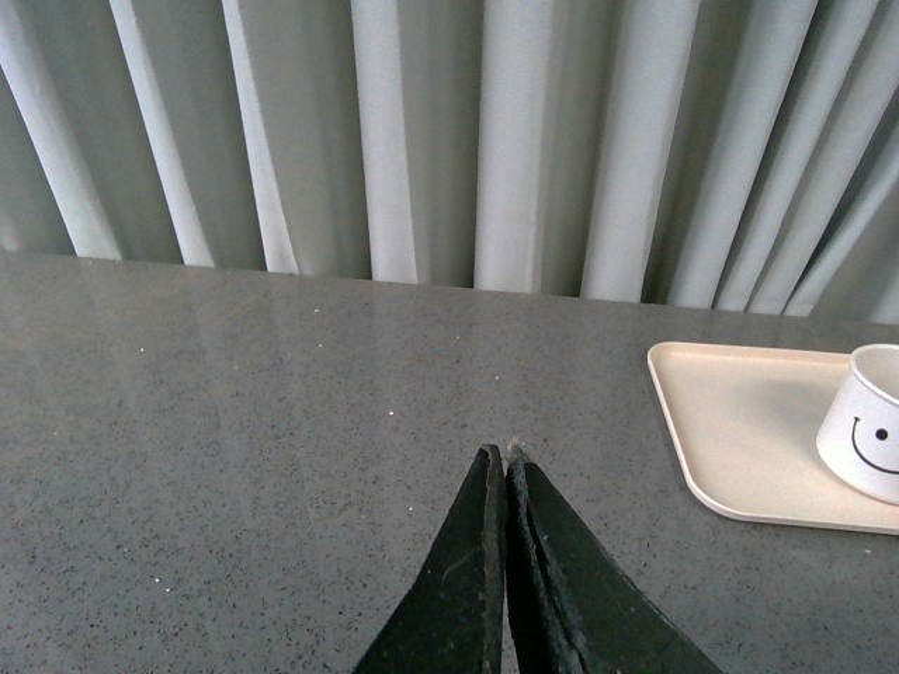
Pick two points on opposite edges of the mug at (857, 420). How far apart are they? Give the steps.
Physical size ≈ 10.3 cm
Opposite edges: (857, 348), (857, 489)
Size in pixels = 489 - 348 = 141 px
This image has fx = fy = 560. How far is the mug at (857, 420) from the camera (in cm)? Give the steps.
Distance = focal length · physical size / size in pixels = 560 · 10.3 / 141 = 40.9 cm
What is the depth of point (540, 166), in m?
0.59
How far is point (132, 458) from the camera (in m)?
0.43
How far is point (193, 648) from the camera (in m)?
0.30
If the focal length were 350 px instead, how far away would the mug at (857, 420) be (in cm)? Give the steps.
Distance = focal length · physical size / size in pixels = 350 · 10.3 / 141 = 25.6 cm
